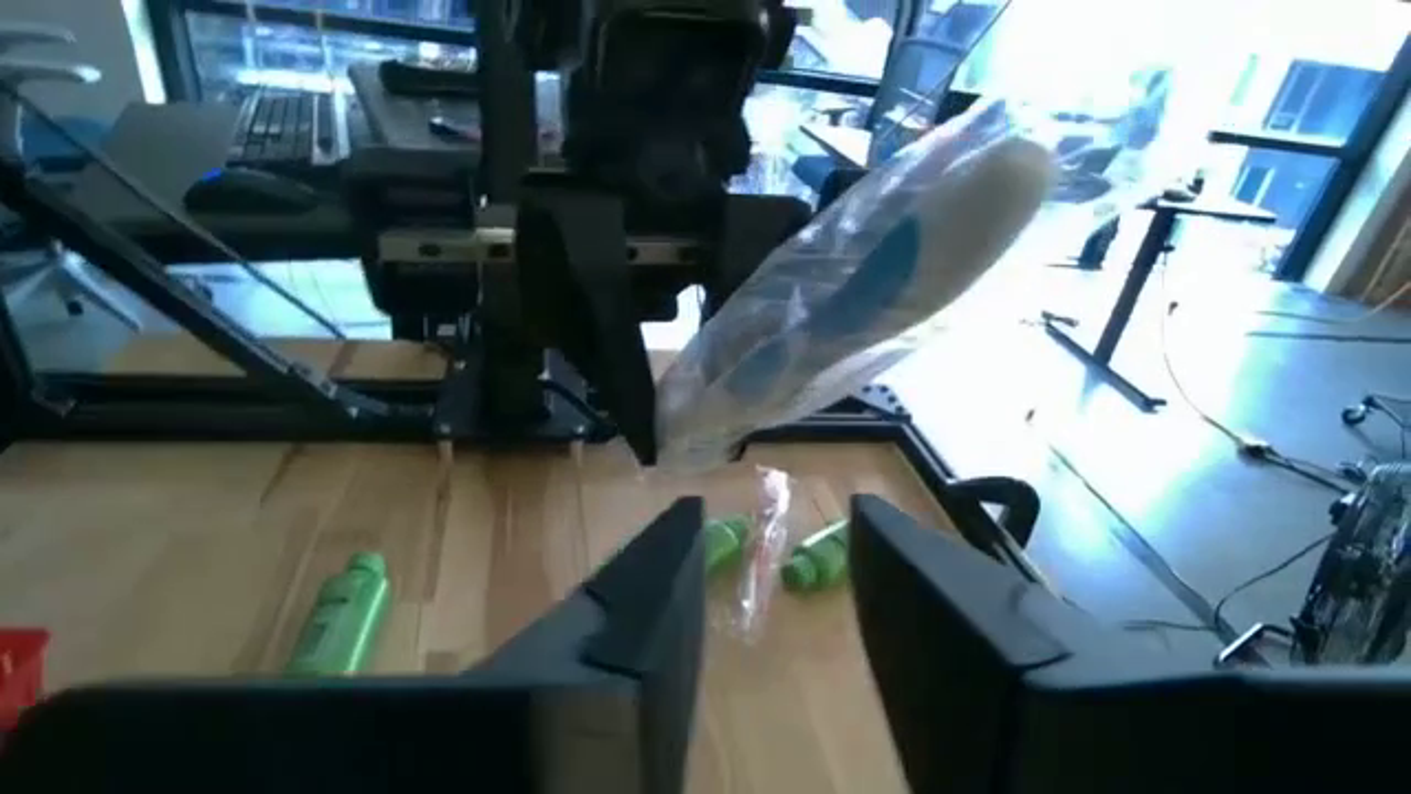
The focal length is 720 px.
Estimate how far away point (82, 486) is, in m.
0.50
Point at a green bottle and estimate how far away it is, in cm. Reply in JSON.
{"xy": [336, 642], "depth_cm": 39.1}
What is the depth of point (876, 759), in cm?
40.3
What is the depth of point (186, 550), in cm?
46.2
